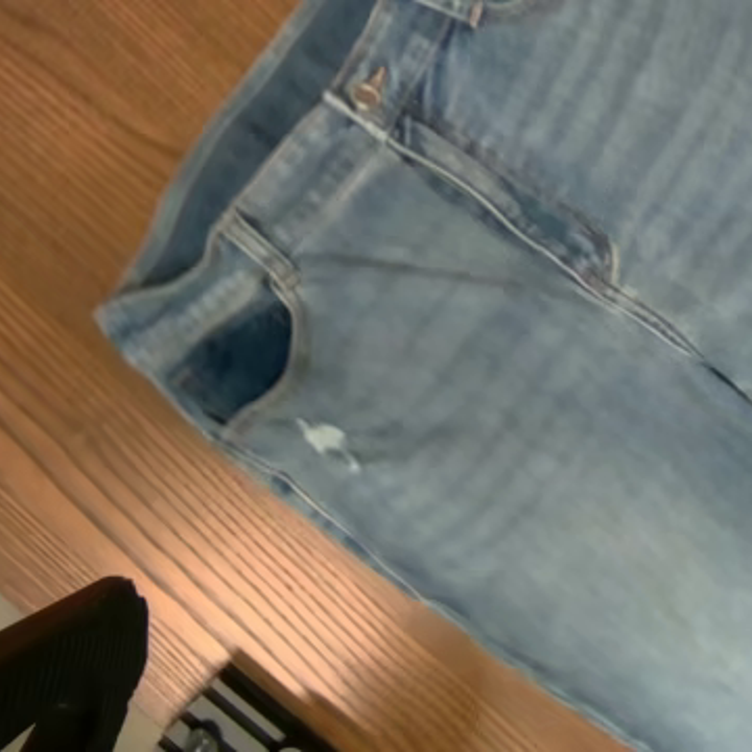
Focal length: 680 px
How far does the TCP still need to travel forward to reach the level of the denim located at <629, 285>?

Roughly 297 millimetres ahead of the tips.

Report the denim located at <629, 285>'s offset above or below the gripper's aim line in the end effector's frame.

You'd move 50 millimetres down.

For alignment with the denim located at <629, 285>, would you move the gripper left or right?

Right, that's it.

